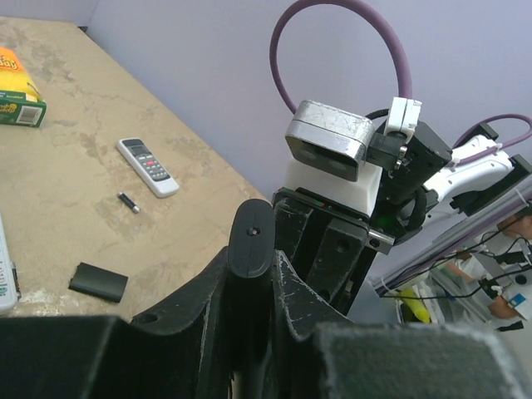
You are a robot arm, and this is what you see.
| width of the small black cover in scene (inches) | 1.3 |
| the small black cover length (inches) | 2.4 |
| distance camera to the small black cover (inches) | 15.8 |
